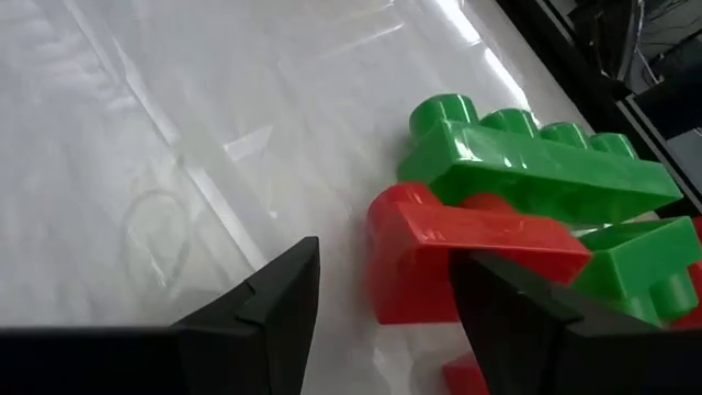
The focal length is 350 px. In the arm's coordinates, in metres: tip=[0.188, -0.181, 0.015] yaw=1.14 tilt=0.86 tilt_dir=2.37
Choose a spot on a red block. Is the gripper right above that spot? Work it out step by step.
Red block: at (428, 280)
Spot straight below the gripper: (384, 257)
Gap right in the image ~ 0.011 m
Gap up in the image ~ -0.008 m
Image right, in the arm's axes = (cos(yaw), sin(yaw)) = (cos(1.14), sin(1.14)) = (0.418, 0.909)
Image up, in the arm's axes = (-sin(yaw), cos(yaw)) = (-0.909, 0.418)
Move = gap right * image right + gap up * image up = 0.011 * (0.418, 0.909) + (-0.008) * (-0.909, 0.418) = (0.012, 0.007) m
Target = tip + move = (0.188, -0.181) + (0.012, 0.007) = (0.200, -0.174) m
Length of the move = sqrt(0.012**2 + 0.007**2) = 0.014 m
Lined up (within 0.02 m)? 0.014 < 0.02, so yes
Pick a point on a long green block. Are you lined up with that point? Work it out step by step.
Long green block: at (539, 159)
Spot straight below the gripper: (384, 257)
Gap right in the image ~ 0.061 m
Gap up in the image ~ 0.040 m
Image right, in the arm's axes = (cos(yaw), sin(yaw)) = (cos(1.14), sin(1.14)) = (0.418, 0.909)
Image up, in the arm's axes = (-sin(yaw), cos(yaw)) = (-0.909, 0.418)
Move = gap right * image right + gap up * image up = 0.061 * (0.418, 0.909) + 0.040 * (-0.909, 0.418) = (-0.011, 0.072) m
Target = tip + move = (0.188, -0.181) + (-0.011, 0.072) = (0.177, -0.109) m
Length of the move = sqrt((-0.011)**2 + 0.072**2) = 0.073 m
Lined up (within 0.02 m)? 0.073 >= 0.02, so no
